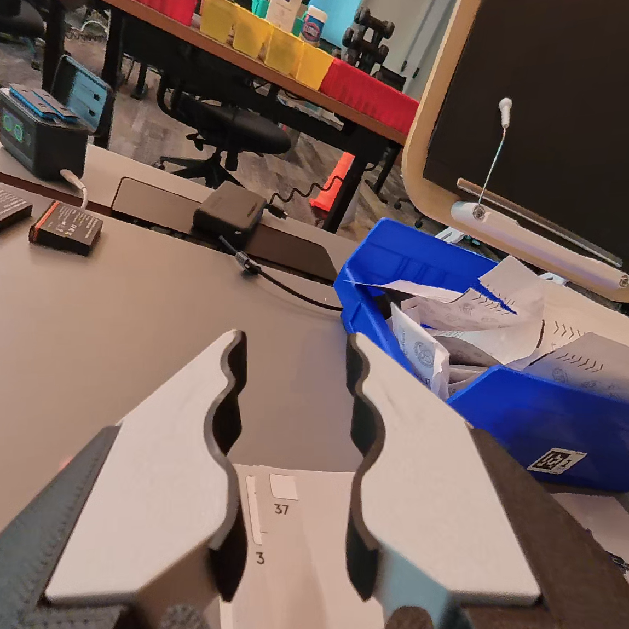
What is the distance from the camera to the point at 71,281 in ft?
1.051

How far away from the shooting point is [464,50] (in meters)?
0.412

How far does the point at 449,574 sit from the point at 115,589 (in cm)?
4.9

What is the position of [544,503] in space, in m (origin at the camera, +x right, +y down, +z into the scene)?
(0.040, 0.034, 0.074)

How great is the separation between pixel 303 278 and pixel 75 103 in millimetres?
277

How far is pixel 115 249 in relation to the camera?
0.382 m

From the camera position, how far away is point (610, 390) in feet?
0.979

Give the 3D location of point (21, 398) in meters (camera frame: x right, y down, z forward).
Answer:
(-0.152, 0.045, 0.220)

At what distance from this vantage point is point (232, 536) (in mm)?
68

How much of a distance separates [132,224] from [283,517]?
32.3 cm

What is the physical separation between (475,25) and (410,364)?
0.959 ft

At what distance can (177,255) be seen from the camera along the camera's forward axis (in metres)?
0.420

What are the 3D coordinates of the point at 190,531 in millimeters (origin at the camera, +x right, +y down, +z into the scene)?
(-20, 36, 67)

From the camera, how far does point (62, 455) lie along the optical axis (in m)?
0.203

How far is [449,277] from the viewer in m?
0.466

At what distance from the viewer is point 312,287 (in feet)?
1.615
